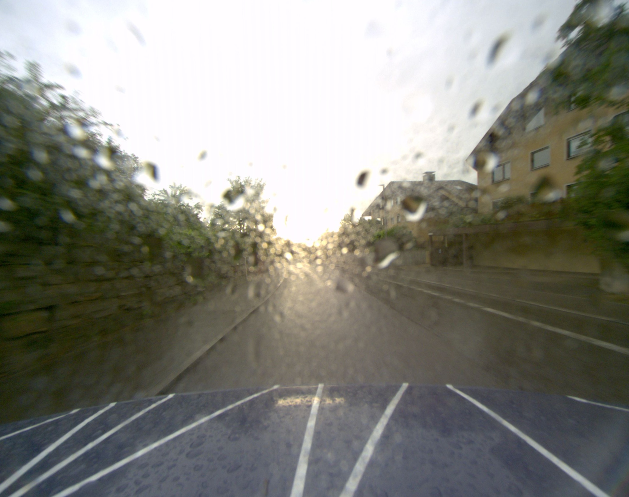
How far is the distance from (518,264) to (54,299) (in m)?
21.1

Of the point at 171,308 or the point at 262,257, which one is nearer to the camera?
the point at 171,308

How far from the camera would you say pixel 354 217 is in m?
64.3

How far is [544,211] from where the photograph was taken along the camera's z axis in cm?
1232

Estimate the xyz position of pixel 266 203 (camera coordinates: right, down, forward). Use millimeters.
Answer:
(-6075, -5752, 32415)

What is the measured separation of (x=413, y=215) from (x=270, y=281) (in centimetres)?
2338

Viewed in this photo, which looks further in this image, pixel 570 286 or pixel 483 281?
pixel 483 281

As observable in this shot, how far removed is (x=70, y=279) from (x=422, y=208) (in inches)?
1312

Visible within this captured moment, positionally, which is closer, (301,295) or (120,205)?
(120,205)

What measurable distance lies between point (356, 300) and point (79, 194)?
25.9 ft

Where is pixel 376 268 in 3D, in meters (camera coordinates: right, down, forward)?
(6.17, 2.03, 24.59)

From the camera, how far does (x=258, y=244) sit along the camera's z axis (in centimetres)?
2890

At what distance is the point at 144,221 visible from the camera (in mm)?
7535

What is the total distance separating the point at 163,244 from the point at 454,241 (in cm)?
2152

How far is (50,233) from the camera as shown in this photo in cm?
507

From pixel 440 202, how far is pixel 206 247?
2831cm

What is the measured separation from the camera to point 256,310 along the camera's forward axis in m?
7.67

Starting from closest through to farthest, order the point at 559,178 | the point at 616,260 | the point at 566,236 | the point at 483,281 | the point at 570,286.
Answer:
the point at 616,260 → the point at 570,286 → the point at 483,281 → the point at 566,236 → the point at 559,178

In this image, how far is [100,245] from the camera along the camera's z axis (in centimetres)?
582

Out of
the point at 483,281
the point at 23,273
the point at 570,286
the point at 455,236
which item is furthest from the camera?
the point at 455,236

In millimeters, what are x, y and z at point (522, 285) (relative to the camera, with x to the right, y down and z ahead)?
(8029, 1443, 9282)

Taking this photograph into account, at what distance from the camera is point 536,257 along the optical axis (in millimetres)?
14488

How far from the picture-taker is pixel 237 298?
34.7ft
